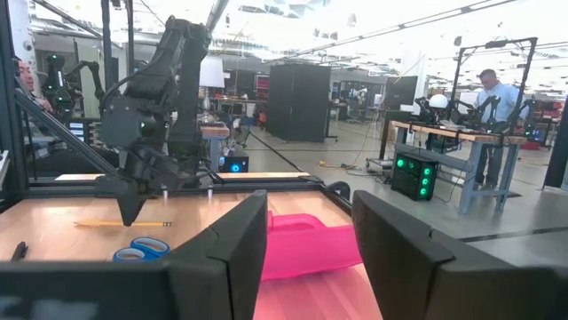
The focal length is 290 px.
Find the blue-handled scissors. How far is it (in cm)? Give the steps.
Location: (148, 248)
Edge pixels: (118, 250), (169, 248)
Size in pixels = sqrt((169 - 118)^2 + (250 - 248)^2) = 51 px
True size: about 7.6 cm
Depth = focal length * true size / size in pixels = 290 * 7.6 / 51 = 43.2 cm
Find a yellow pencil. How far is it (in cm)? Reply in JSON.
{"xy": [85, 222], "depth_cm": 53.0}
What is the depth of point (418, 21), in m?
4.631
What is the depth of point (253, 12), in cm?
475.3
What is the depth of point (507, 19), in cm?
417.0
